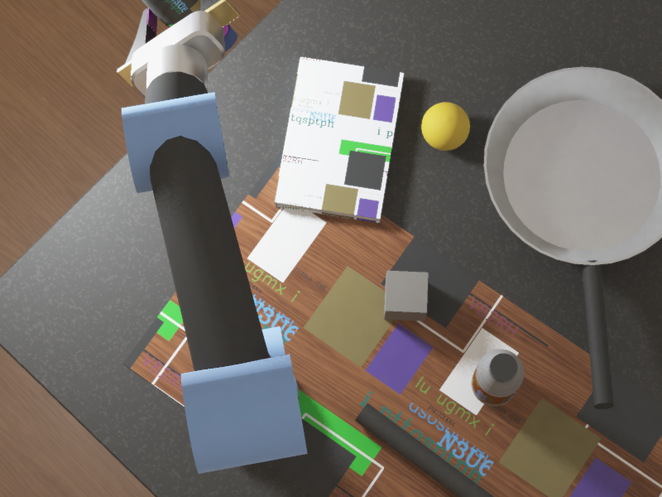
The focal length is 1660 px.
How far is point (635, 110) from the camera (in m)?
1.97
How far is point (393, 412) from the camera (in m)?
1.89
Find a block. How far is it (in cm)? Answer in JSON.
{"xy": [405, 296], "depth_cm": 187.5}
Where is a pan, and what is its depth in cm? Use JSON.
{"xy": [581, 180], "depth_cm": 195.5}
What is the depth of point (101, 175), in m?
2.81
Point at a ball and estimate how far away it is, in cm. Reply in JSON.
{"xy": [445, 126], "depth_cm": 191.8}
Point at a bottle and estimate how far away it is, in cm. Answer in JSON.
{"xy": [497, 377], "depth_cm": 179.0}
